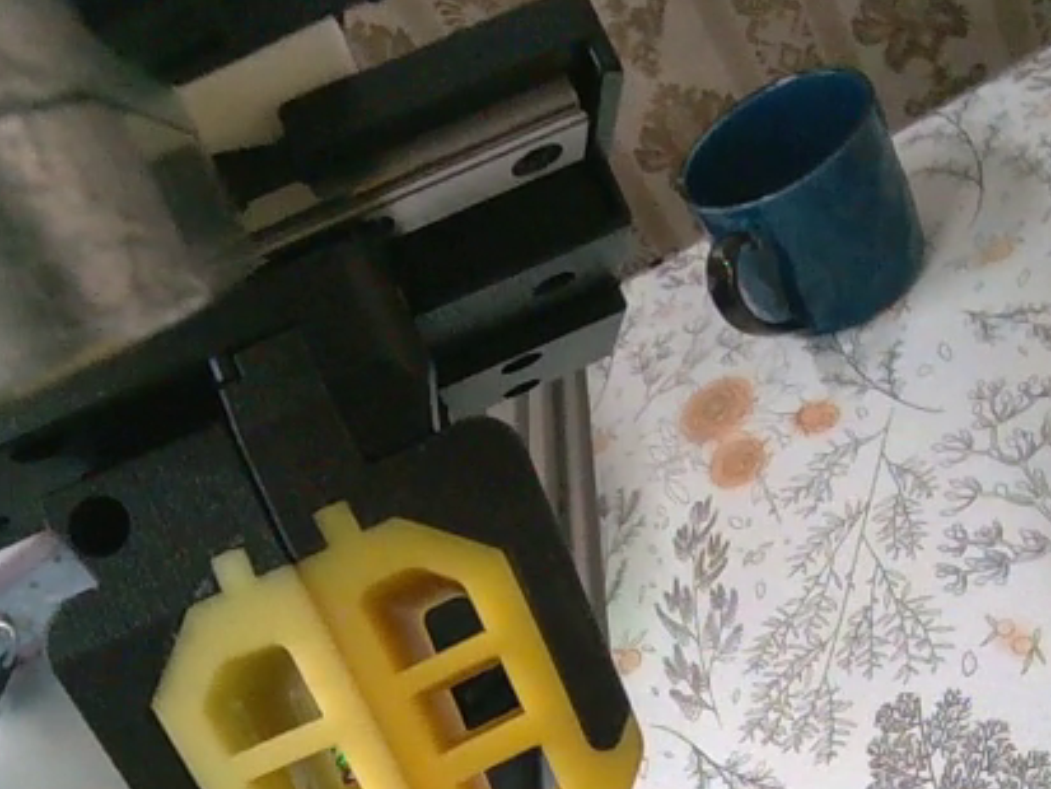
<question>Tell me if the blue mug would slide into a 2 inches opening without touching the sides. Yes or no?</question>
<answer>no</answer>
